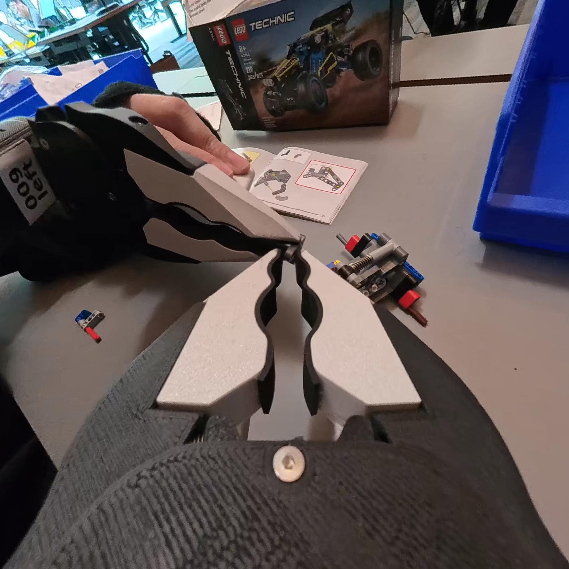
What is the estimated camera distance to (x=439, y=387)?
0.07 m

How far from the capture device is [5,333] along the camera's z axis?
32.4cm

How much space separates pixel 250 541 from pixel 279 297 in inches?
7.99

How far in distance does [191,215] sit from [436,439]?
167 mm

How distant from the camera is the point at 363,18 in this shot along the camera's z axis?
0.27m

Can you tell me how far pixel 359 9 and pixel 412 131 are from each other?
0.14 meters

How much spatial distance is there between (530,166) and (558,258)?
10.5cm

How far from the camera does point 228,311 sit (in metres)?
0.09

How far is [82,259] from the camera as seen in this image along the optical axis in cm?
32.8

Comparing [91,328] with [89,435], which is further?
[91,328]

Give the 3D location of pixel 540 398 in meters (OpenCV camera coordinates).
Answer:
(0.146, 0.065, 0.154)

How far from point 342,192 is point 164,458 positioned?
0.956 feet

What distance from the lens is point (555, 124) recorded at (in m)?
0.26

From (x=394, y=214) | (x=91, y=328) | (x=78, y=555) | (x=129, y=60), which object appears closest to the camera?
(x=78, y=555)

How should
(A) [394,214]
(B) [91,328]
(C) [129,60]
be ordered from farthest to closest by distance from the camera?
(C) [129,60] > (B) [91,328] > (A) [394,214]

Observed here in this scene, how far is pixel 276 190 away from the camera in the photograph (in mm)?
319

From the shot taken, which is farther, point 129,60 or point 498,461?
point 129,60

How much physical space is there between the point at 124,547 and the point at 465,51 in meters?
0.60

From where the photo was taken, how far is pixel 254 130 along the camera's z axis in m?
0.43

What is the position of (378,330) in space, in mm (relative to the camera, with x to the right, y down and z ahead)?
(29, 14, 84)

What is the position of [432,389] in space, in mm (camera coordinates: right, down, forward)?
(37, 26, 67)

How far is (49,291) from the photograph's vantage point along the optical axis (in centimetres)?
34.7
